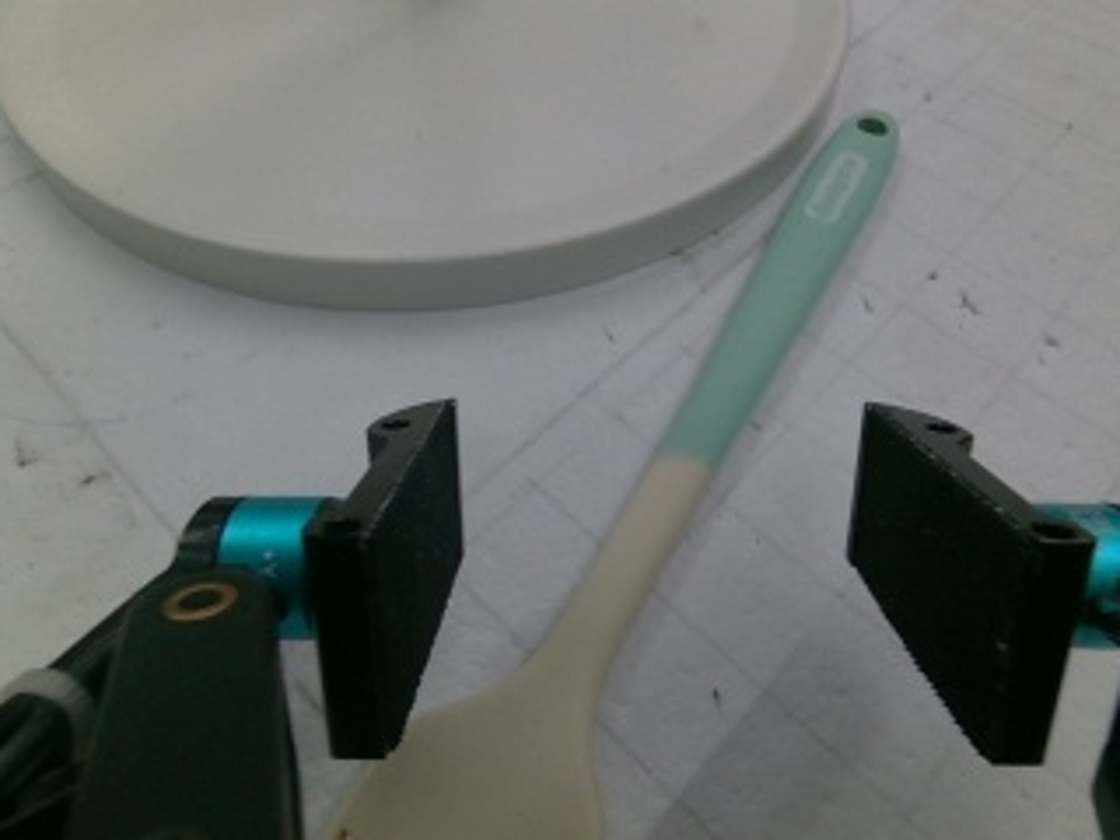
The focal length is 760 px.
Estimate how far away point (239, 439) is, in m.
0.129
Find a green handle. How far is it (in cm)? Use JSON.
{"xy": [845, 180], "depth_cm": 16.3}
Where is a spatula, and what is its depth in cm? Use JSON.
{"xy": [484, 778], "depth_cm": 10.1}
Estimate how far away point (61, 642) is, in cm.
11.0
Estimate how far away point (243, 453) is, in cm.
12.8
